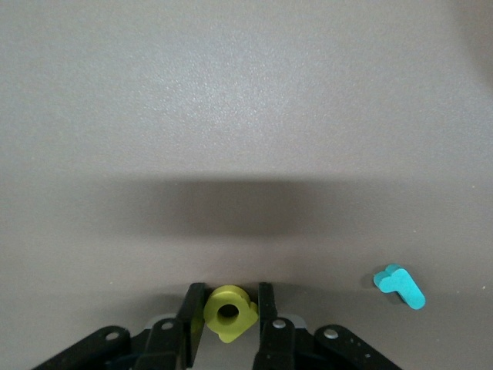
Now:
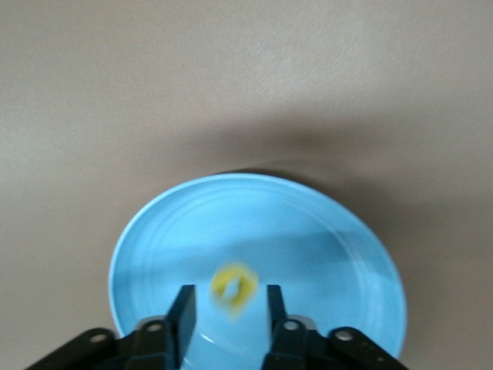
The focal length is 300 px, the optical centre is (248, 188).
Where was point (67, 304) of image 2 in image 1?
out of view
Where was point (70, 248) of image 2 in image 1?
out of view
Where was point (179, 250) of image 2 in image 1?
out of view
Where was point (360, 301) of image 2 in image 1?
out of view
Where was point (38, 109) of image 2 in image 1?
out of view
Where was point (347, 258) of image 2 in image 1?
out of view
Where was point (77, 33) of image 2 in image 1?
out of view
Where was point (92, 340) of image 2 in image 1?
on the gripper
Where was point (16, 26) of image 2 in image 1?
out of view
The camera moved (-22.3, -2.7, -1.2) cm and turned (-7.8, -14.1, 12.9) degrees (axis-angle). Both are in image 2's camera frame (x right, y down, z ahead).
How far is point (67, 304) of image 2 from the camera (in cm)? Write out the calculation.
Same point in image 1: out of view, so can't triangulate
Depth by eye: about 25.1 cm
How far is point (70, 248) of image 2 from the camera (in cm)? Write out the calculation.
Same point in image 1: out of view, so can't triangulate
Depth by eye: about 23.4 cm
